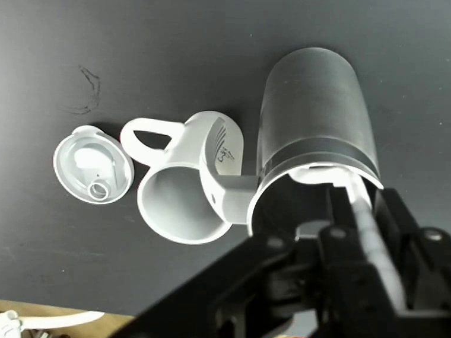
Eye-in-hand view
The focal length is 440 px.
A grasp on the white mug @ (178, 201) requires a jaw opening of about 9.7 cm.
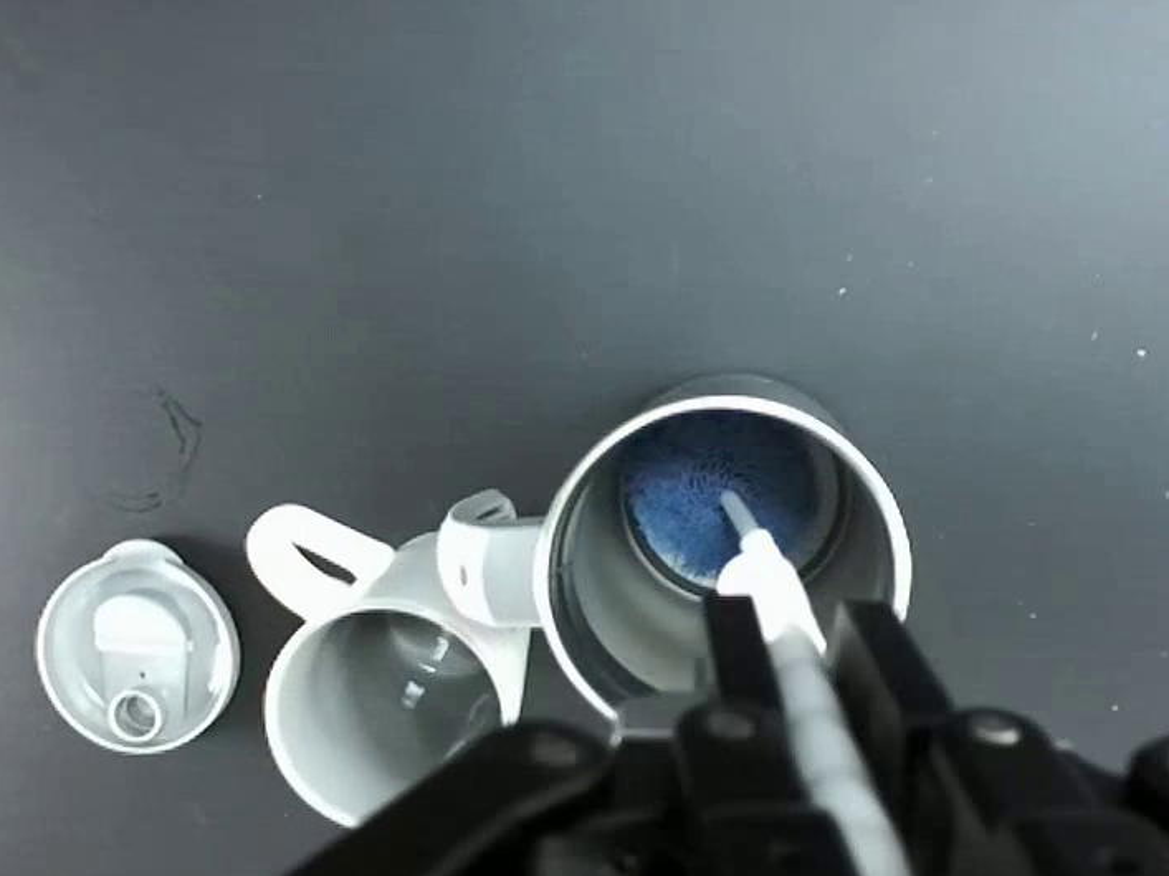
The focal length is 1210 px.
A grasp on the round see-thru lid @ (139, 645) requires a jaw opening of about 8.7 cm.
